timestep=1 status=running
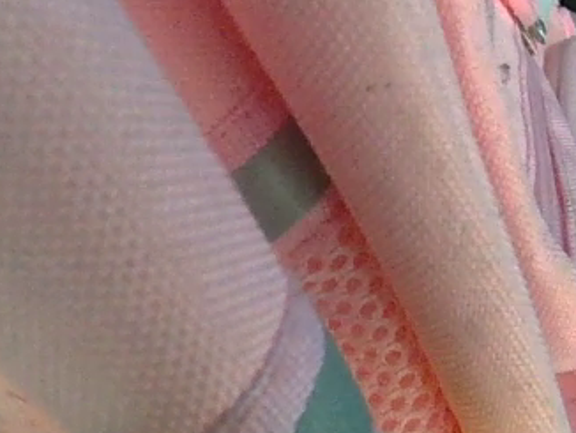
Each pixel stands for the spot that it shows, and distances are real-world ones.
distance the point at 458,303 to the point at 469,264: 0.5 cm.
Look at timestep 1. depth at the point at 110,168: 4.8 cm.
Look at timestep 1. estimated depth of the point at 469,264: 8.2 cm.
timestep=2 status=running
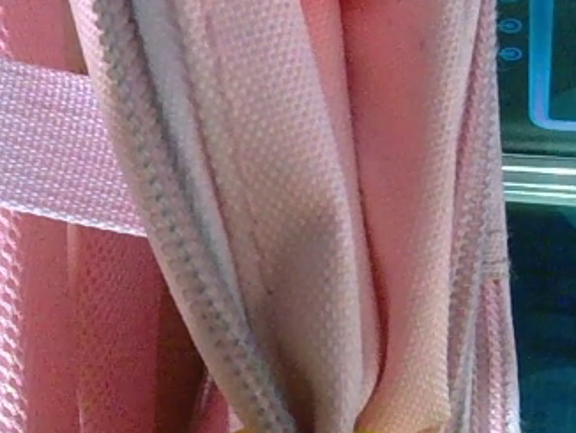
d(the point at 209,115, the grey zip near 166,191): 0.9 cm.
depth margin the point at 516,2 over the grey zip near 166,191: 44.5 cm.
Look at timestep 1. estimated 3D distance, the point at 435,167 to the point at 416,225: 0.7 cm.
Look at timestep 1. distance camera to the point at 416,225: 8.0 cm.
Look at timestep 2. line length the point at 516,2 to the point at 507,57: 7.1 cm.
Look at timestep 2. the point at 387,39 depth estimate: 8.1 cm.
